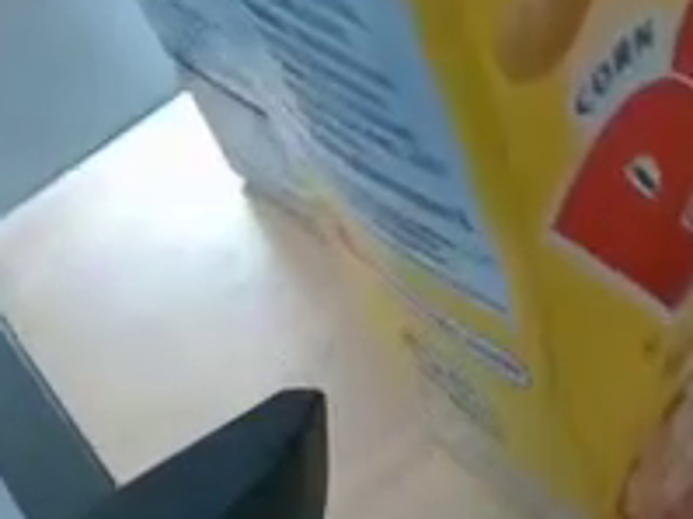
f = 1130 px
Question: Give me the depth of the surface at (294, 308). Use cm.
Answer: Around 19.8 cm.

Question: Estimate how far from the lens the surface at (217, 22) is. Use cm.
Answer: It's 16.1 cm away.

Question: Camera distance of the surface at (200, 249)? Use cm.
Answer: That's 21.4 cm.

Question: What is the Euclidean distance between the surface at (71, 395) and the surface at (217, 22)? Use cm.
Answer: Around 7.5 cm.

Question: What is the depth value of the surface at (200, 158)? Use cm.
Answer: That's 23.0 cm.

